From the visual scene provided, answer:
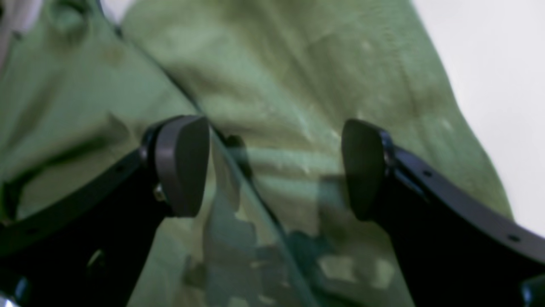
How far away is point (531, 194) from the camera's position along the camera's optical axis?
3.44 inches

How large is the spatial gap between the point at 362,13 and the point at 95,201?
0.116m

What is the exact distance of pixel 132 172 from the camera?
0.065m

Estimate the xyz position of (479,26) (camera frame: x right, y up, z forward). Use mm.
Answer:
(87, 54, 96)

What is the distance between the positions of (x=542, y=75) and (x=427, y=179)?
73mm

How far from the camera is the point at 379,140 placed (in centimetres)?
7.3

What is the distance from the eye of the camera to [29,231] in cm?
4.7

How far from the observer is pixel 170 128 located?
74 mm

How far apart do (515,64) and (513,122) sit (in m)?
0.023

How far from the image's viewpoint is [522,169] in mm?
88

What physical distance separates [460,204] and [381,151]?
2.4cm

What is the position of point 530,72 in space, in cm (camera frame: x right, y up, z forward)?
(9.8, 3.1, 8.7)

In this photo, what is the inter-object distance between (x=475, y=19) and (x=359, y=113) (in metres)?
0.062

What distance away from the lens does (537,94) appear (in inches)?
3.42

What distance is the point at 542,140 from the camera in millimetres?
86

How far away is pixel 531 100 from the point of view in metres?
0.087

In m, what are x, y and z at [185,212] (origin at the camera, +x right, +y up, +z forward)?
(-0.029, -0.019, 0.078)
